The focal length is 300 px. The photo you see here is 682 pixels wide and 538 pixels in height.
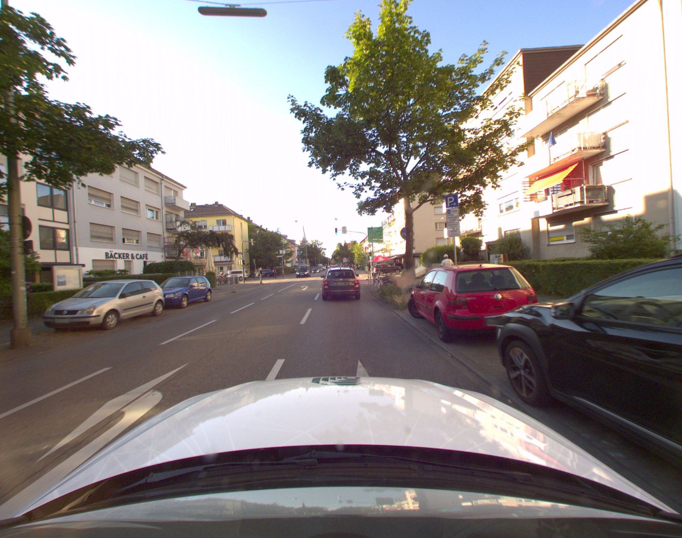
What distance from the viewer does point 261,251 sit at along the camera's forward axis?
191ft

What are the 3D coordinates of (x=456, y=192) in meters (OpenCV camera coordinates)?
(4.23, -2.77, 11.02)

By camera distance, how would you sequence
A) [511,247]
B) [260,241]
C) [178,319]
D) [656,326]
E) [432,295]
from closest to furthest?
[656,326]
[432,295]
[178,319]
[511,247]
[260,241]

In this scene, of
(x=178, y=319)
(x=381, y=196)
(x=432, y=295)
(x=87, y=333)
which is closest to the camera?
(x=432, y=295)

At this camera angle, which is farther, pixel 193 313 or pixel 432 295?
pixel 193 313

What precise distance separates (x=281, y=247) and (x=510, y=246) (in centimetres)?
4513

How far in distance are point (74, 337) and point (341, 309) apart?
764 cm

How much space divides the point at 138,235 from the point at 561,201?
33.7 m

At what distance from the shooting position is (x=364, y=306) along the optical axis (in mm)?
10998

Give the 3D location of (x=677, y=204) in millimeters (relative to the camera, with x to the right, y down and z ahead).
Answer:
(13992, -2655, 12804)

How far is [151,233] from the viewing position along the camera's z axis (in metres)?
29.8

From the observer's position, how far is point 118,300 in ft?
30.6

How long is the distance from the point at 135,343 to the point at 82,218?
21407 mm

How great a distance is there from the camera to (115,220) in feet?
81.0

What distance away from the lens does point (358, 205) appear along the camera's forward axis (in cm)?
1537

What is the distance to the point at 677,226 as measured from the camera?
12851 mm

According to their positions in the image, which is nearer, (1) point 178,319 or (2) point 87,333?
(2) point 87,333

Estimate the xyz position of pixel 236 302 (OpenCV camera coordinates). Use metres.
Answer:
(-5.24, 1.64, 14.64)

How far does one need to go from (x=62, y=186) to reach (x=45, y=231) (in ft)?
60.9

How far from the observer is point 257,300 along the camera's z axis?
47.9 feet

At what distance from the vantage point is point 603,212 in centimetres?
1637

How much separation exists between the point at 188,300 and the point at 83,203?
51.2ft

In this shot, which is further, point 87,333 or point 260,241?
point 260,241
